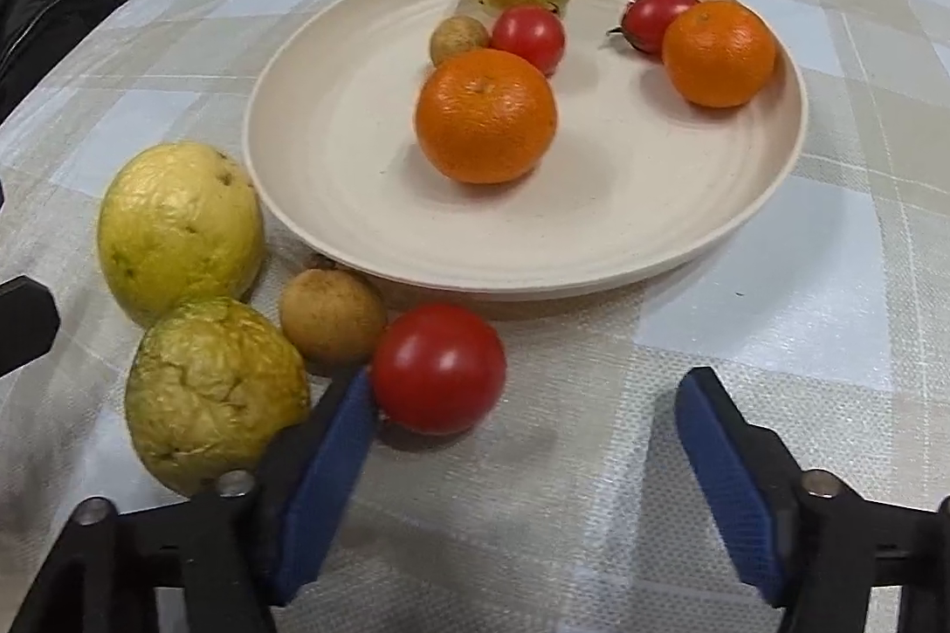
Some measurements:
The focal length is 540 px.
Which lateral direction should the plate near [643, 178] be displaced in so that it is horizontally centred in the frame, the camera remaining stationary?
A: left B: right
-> A: left
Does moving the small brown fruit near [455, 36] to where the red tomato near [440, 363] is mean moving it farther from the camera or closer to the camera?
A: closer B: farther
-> A: closer
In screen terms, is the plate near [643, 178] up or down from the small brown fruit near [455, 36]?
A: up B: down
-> B: down
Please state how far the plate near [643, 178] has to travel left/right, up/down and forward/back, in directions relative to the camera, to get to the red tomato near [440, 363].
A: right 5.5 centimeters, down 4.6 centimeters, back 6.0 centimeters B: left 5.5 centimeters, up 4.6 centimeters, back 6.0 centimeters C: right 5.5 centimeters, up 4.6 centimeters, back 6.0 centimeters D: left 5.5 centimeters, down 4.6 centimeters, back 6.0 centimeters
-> D: left 5.5 centimeters, down 4.6 centimeters, back 6.0 centimeters
